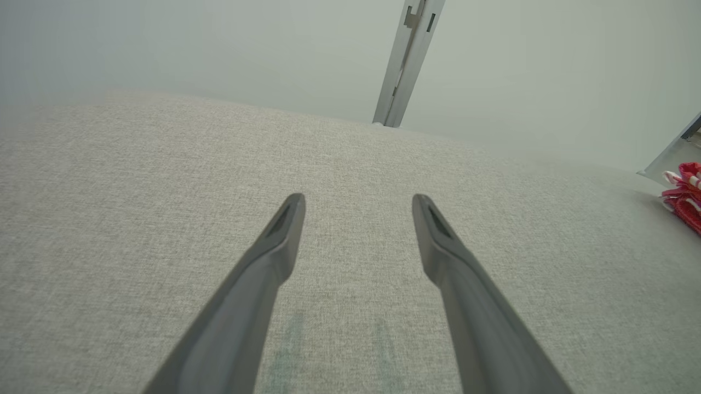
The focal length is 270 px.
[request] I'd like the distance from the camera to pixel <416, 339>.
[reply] 6.0 inches
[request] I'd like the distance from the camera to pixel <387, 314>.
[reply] 6.3 inches
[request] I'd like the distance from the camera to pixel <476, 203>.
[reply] 10.3 inches
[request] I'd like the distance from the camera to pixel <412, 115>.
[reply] 26.7 inches
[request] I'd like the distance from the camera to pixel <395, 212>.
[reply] 9.0 inches
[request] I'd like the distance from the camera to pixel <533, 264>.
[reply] 8.4 inches
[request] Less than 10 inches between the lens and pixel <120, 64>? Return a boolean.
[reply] false
